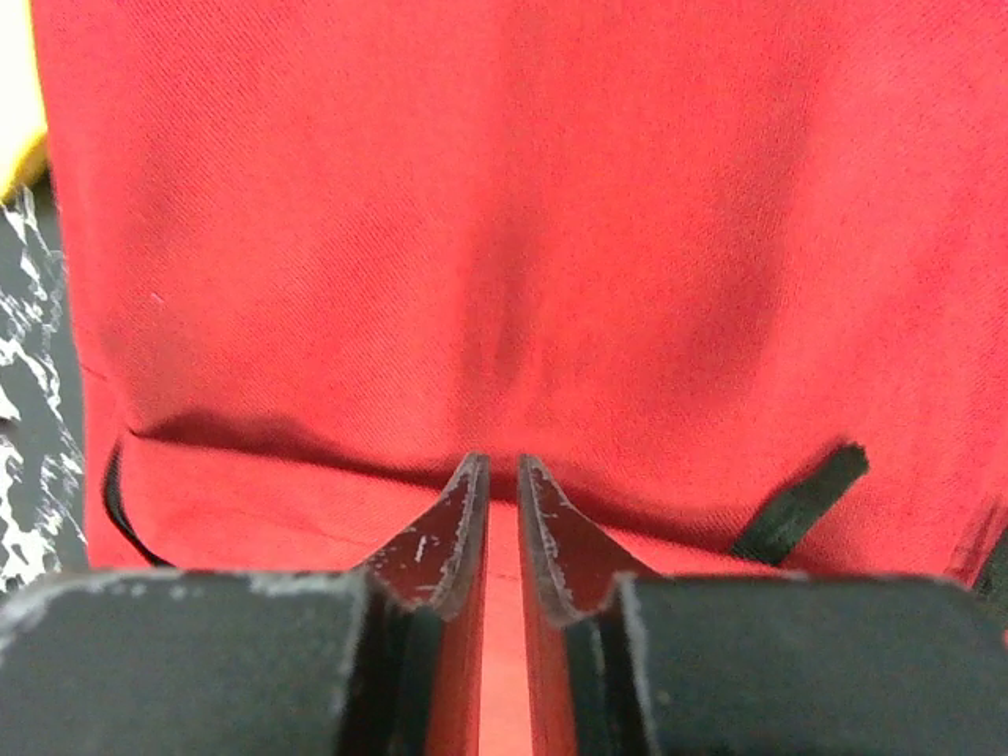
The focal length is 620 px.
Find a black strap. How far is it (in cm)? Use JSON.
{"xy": [789, 515], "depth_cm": 15.8}
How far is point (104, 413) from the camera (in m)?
0.21
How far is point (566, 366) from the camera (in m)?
0.17
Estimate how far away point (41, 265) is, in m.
0.29
